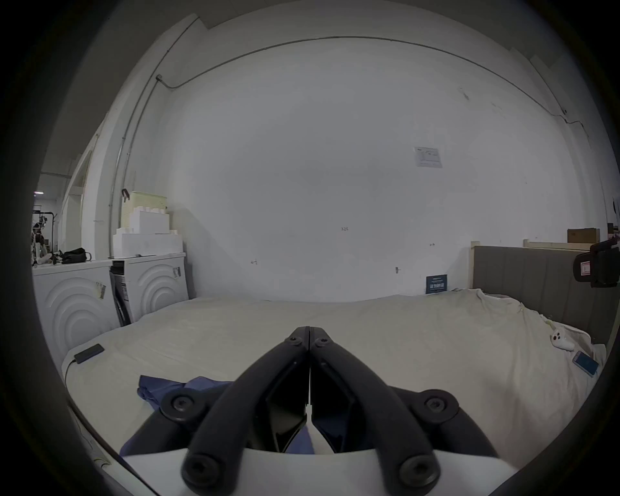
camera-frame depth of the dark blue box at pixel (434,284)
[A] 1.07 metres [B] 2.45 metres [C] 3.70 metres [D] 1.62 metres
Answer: A
